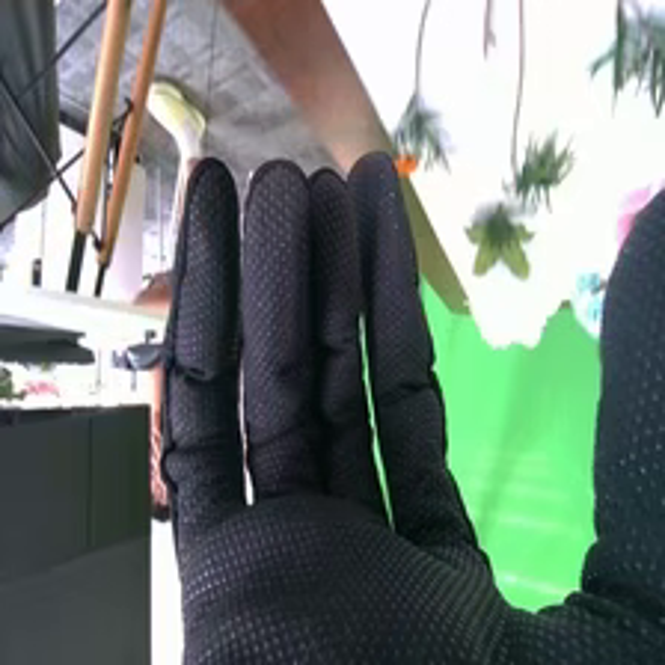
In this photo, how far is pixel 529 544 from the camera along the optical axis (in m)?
1.106

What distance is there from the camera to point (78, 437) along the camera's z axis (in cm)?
70.7

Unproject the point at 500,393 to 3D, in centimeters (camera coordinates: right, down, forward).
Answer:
(59.0, 12.7, 119.8)

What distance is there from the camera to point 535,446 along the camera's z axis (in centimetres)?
112.2

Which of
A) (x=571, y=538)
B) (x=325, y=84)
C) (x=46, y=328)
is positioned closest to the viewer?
(x=325, y=84)

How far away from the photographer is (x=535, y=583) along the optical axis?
1.086 metres

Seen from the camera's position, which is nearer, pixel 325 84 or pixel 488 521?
pixel 325 84

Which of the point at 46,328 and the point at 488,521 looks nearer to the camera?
the point at 46,328

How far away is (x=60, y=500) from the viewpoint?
0.682 metres

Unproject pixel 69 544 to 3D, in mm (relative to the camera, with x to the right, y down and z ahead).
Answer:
(-555, 252, 693)

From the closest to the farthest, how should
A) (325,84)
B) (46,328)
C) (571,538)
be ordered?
(325,84) → (46,328) → (571,538)

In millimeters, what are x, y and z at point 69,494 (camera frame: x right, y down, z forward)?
(-555, 193, 693)

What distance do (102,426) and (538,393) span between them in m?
1.269

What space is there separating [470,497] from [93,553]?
1138 mm

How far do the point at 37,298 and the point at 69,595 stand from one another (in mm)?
401

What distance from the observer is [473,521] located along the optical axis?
120.5 cm

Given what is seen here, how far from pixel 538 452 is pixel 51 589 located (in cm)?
132.9

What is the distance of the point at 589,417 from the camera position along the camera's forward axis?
105.2cm

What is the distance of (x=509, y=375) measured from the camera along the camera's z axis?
1.187 meters

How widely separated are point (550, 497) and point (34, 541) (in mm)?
1364

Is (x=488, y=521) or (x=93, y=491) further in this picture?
(x=488, y=521)

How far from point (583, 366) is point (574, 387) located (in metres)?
0.046

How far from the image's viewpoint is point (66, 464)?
68.8 centimetres
